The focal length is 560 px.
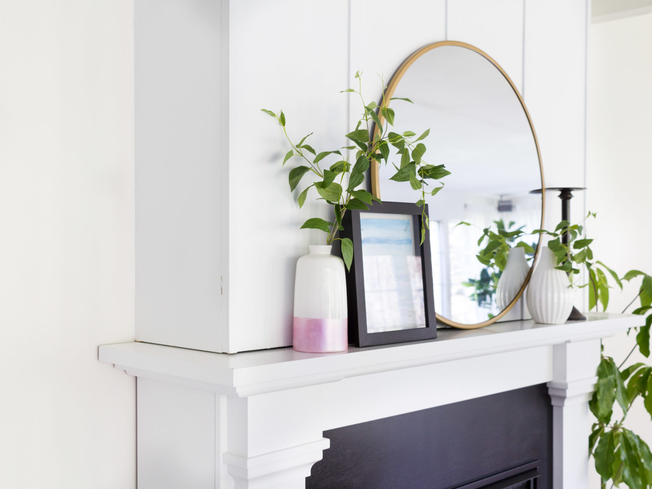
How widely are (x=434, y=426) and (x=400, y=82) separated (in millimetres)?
820

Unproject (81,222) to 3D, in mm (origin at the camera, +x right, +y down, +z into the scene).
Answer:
(-460, -41, 1064)

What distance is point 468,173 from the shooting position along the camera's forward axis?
1.46 meters

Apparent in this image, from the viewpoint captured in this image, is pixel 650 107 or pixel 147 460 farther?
pixel 650 107

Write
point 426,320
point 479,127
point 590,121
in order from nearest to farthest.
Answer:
point 426,320 → point 479,127 → point 590,121

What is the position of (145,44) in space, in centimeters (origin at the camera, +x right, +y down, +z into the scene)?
(-36, -40, 112)

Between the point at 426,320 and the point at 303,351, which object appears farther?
the point at 426,320

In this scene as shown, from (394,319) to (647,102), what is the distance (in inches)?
81.0

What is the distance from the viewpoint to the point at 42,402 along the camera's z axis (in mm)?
1004

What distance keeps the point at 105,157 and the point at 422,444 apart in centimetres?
95

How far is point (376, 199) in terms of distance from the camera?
1.09 metres

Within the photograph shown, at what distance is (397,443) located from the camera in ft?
4.18

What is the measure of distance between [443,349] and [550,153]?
2.92 ft

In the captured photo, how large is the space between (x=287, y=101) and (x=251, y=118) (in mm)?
103

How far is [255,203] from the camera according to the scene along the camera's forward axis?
1.02 m

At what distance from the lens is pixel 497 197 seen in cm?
154

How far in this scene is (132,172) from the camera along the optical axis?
1142 millimetres

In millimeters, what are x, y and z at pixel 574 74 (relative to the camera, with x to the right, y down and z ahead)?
(808, -552, 1836)

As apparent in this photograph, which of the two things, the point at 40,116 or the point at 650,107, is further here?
the point at 650,107

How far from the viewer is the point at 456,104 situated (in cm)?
144

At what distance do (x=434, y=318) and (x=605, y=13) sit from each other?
160cm

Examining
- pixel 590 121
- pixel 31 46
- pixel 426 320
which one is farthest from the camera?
pixel 590 121

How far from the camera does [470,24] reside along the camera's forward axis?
1.50 metres
